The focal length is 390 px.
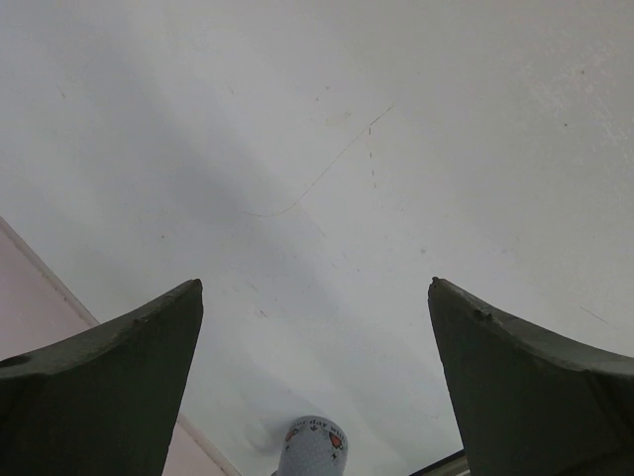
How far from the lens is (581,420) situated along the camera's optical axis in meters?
0.06

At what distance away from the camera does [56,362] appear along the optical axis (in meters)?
0.07

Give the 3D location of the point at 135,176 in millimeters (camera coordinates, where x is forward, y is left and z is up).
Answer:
(380, 183, 64)

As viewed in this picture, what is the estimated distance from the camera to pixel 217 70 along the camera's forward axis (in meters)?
0.34

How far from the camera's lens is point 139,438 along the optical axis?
0.10m

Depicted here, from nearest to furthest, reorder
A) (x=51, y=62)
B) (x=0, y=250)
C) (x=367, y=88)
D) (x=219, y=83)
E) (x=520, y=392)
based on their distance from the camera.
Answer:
(x=520, y=392), (x=367, y=88), (x=219, y=83), (x=51, y=62), (x=0, y=250)

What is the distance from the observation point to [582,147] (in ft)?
0.98

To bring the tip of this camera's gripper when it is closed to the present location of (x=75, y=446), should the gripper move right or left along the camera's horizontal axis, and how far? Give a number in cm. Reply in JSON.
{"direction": "left", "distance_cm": 4.4}

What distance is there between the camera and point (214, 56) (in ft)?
1.09

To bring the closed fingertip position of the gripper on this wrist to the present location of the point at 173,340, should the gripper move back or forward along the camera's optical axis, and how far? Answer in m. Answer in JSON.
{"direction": "back", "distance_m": 0.031}

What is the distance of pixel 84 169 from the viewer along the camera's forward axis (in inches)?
15.33

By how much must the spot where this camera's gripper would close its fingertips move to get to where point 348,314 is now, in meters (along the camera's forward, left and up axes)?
(0.226, -0.029, -0.054)

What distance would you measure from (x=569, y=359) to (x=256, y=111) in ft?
1.04

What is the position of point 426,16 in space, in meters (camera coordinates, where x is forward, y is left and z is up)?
(0.295, -0.081, 0.172)

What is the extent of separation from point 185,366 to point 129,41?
0.33m

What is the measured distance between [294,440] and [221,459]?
130 mm

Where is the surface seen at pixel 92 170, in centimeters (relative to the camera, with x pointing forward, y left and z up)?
(38.8, 23.0, 7.2)

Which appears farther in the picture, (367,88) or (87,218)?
(87,218)

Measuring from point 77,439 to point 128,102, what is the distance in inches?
14.16

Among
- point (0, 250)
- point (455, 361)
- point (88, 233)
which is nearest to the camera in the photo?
point (455, 361)

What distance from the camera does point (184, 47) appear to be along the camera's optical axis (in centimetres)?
33.6

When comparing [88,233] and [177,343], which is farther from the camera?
[88,233]

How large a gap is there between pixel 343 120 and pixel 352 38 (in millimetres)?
64

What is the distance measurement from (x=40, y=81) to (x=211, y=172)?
0.632 feet

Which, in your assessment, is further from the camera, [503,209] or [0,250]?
[0,250]

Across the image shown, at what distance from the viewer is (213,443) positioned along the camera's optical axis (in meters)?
0.46

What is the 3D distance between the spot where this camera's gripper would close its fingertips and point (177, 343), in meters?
0.05
